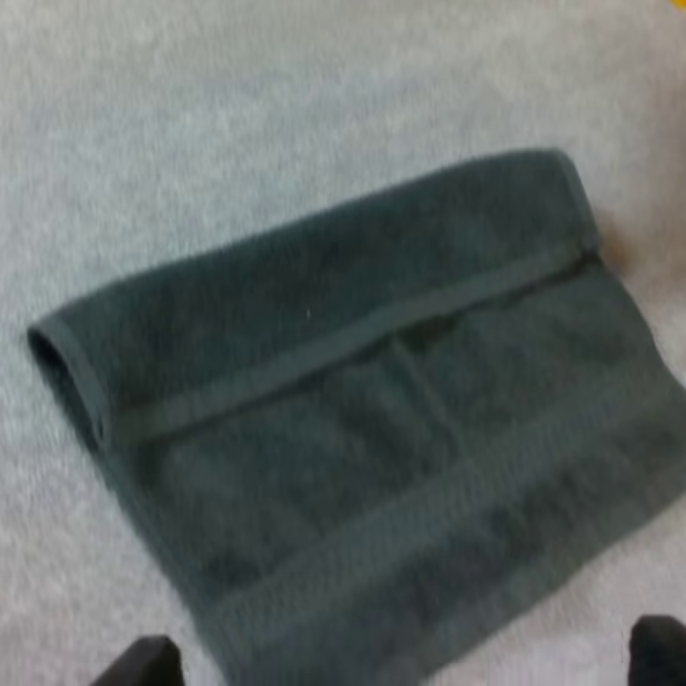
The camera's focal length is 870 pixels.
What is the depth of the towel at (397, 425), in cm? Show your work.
Physical span ≈ 18.7 cm
Edge pixels: (284, 228), (508, 619)
Span in the image = √((508 − 284)² + (619 − 228)²) = 451 px
Distance from the camera = focal length × physical span / span in the image = 870 × 18.7 / 451 = 36.1 cm
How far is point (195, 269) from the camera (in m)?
0.34
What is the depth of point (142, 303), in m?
0.33
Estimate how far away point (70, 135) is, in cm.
34.0
